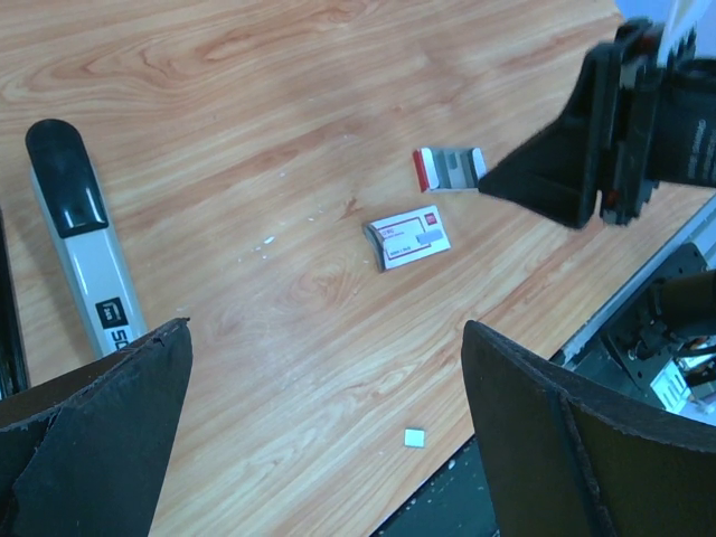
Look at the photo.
Where along the depth axis is the spot at pixel [132, 463], counting from the camera?
Approx. 10.1cm.

At what distance from the camera does the opened stapler @ [87, 252] appear?
Approx. 24.9cm.

If I'm looking through this camera, how far away is the spot at pixel [156, 294]?
Approx. 30.5cm.

Identify whichever of the spot at pixel [641, 168] and the spot at pixel [476, 509] lies farther from the camera.
The spot at pixel [476, 509].

between the spot at pixel [503, 468] and the spot at pixel [126, 329] which is further from camera
The spot at pixel [126, 329].

Please give distance of the spot at pixel [641, 168] from the opened stapler @ [87, 252].
Approx. 29.3cm.

